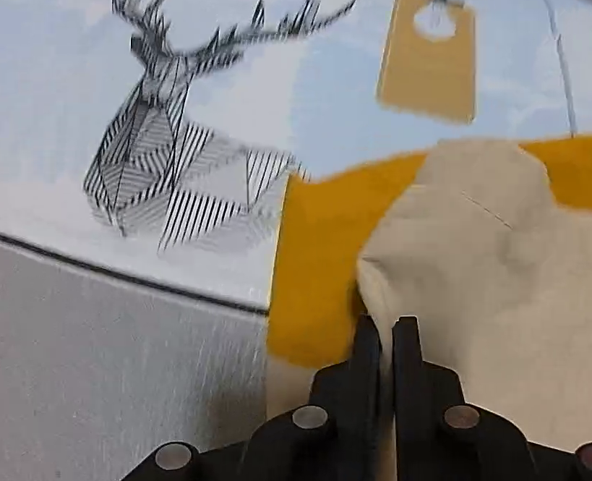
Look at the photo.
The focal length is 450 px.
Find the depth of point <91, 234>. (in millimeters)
The depth is 208 mm.
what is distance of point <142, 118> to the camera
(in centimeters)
23.4 cm.
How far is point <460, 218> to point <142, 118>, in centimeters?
They're about 17.8 cm apart.
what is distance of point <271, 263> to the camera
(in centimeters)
Point <271, 263> sits about 20.2 cm away.
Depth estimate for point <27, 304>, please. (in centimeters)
I'd say 19.4 cm.
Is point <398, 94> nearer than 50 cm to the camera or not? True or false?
True.
